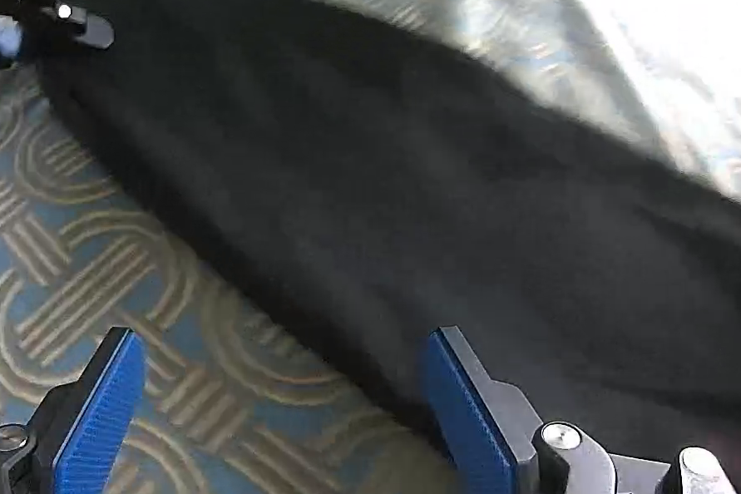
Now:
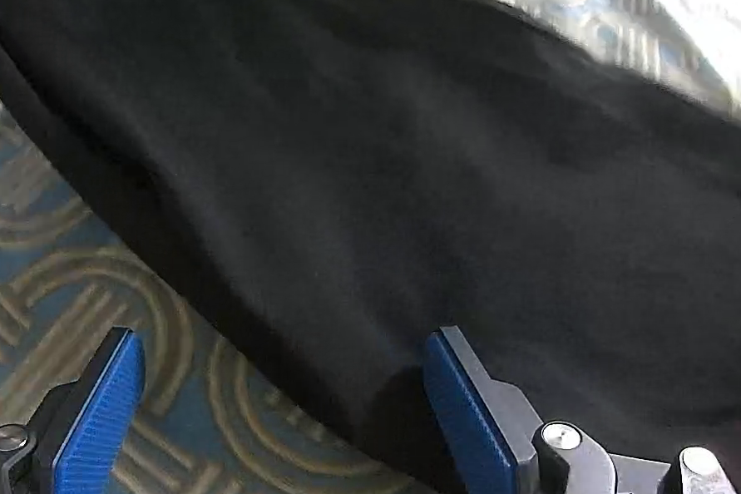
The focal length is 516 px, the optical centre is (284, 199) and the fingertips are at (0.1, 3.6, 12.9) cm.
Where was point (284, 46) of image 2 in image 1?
[289, 73]
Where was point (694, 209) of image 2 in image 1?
[624, 235]
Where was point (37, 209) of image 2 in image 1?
[83, 178]
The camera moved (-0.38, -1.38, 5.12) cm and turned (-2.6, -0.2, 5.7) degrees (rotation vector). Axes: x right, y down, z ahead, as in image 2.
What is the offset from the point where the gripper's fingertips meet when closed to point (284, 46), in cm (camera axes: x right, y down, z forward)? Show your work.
Match in image 1: (289, 73)
Lens distortion: small
Corrected for the turn = (289, 73) rotated by (2.6, 0.2, -5.7) degrees = (277, 48)
Parallax in x = 277 - 284 = -7 px, too small to triangulate
Estimated depth ≈ 19.0 cm
Right of the camera ≈ 0.0 cm
Down from the camera ≈ -5.8 cm
From the fingertips = (right, down, depth) - fingertips = (0.0, -5.8, 19.0) - (0.1, 3.6, 12.9) = (-0.1, -9.4, 6.1) cm
Between the fingers? no
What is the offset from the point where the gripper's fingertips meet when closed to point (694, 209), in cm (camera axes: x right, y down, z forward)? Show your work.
Match in image 1: (624, 235)
Lens distortion: too large to triangulate
Estimated depth ≈ 13.3 cm
Right of the camera ≈ 13.8 cm
Down from the camera ≈ 0.3 cm
From the fingertips = (right, down, depth) - fingertips = (13.8, 0.3, 13.3) - (0.1, 3.6, 12.9) = (13.7, -3.3, 0.4) cm
Between the fingers? no
